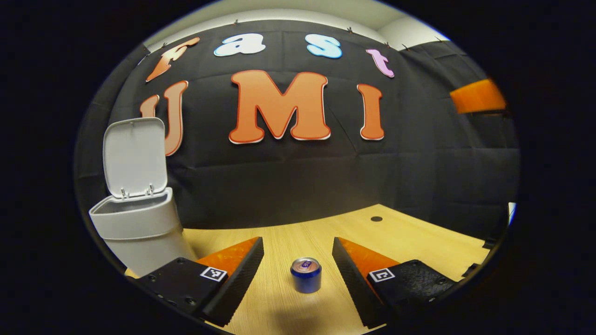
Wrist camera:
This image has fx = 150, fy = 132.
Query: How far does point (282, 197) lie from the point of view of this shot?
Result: about 58.7 cm
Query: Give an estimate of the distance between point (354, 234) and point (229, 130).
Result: about 62.6 cm
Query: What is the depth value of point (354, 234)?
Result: about 47.6 cm
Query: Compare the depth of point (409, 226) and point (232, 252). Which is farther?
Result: point (409, 226)
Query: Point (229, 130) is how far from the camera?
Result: about 48.0 cm
